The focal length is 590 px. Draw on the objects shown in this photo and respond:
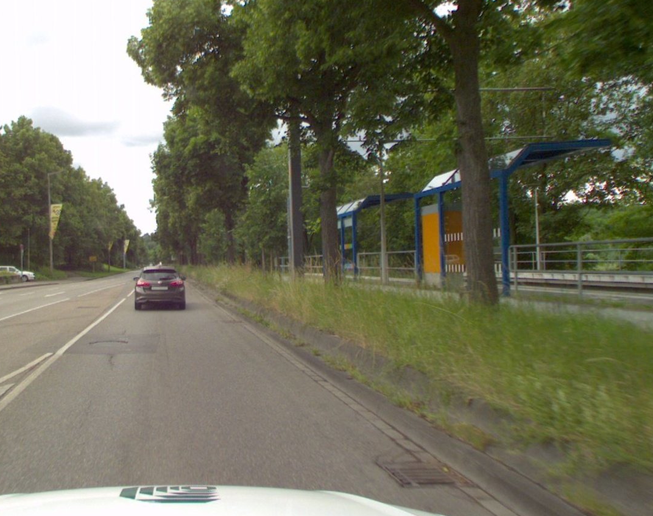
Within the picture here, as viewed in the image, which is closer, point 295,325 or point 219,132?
point 295,325

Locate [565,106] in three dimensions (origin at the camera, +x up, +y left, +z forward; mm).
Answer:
(6324, -9496, 29010)

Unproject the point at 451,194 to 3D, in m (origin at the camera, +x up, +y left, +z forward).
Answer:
(3.58, -6.47, 36.90)

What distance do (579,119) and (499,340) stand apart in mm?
28967

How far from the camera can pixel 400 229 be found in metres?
46.0

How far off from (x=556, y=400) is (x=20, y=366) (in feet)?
22.8

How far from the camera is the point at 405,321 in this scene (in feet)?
26.8

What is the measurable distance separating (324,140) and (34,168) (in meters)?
50.1

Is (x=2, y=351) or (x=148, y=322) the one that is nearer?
(x=2, y=351)

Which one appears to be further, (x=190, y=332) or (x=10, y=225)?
(x=10, y=225)

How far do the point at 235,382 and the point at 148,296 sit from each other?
1187 centimetres

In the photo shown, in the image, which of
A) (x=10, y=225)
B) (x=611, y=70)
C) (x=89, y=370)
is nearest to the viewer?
(x=611, y=70)

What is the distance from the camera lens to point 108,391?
262 inches

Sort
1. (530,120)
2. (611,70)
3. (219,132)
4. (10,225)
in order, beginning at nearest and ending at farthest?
(611,70)
(219,132)
(530,120)
(10,225)

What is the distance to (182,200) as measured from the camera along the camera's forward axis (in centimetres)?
4026

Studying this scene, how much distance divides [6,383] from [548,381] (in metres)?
5.90

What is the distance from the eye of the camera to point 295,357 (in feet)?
32.4

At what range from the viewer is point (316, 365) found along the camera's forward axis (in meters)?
8.61

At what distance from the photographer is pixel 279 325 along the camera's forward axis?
11748mm

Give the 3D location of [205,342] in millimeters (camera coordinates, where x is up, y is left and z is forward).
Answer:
(-1621, 2367, 11215)

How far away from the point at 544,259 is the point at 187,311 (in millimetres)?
20784

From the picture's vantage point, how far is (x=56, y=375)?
7.40 meters

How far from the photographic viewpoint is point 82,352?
968 centimetres
